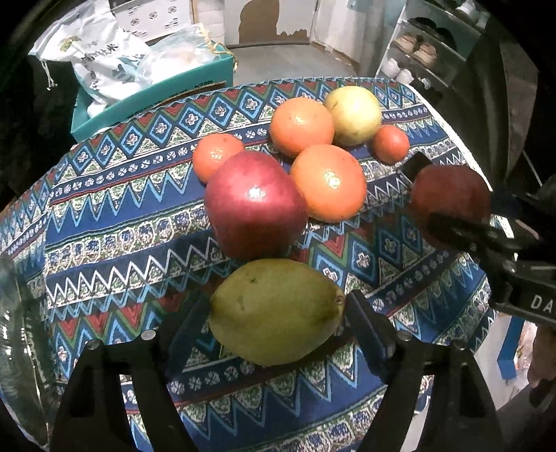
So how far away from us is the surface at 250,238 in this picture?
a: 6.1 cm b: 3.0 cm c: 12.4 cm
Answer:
c
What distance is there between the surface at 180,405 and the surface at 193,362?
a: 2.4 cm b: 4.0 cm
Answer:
b
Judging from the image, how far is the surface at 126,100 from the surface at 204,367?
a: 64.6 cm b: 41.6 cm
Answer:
b
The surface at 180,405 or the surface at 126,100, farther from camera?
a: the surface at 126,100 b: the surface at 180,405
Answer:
a
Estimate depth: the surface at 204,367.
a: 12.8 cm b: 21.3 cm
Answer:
a
